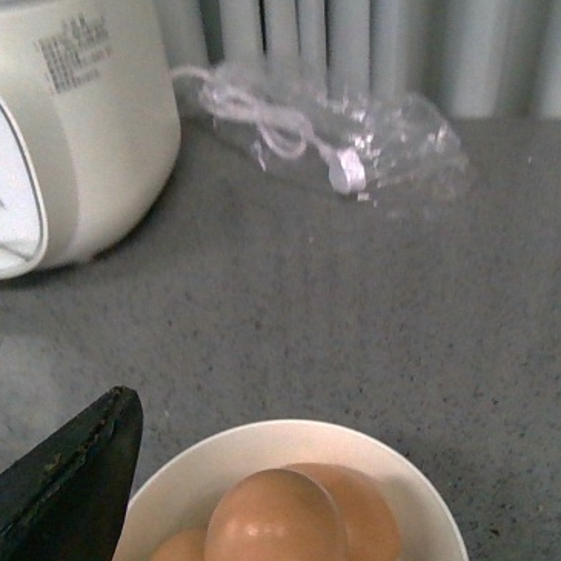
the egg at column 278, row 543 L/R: left
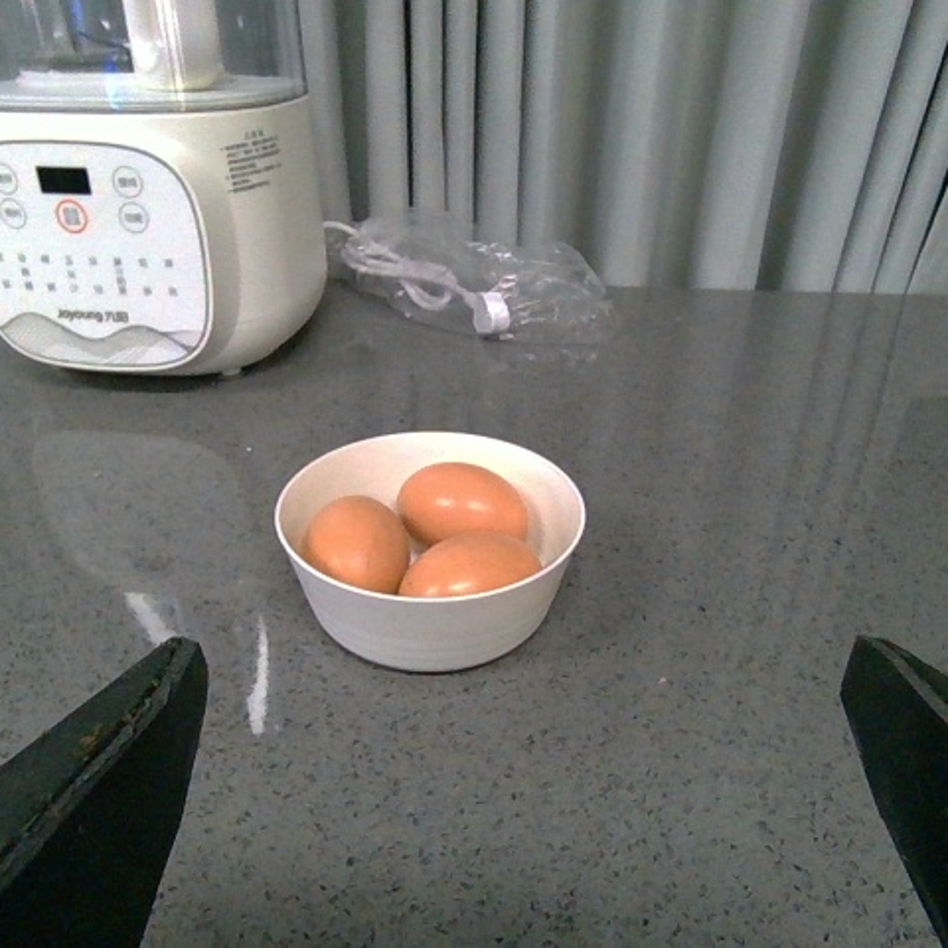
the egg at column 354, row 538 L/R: left
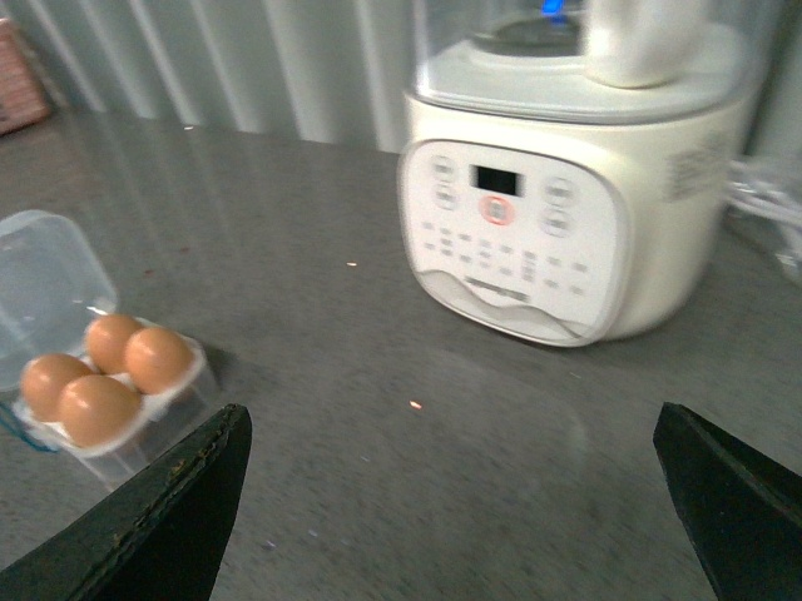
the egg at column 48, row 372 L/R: left
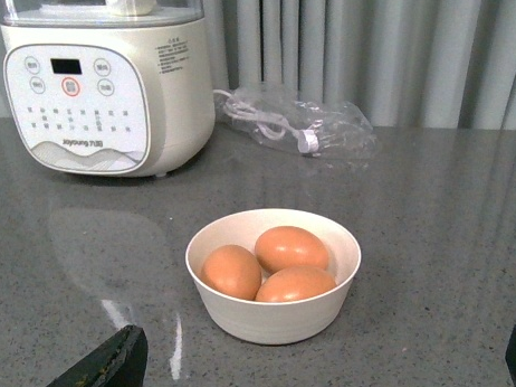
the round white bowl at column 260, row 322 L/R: left
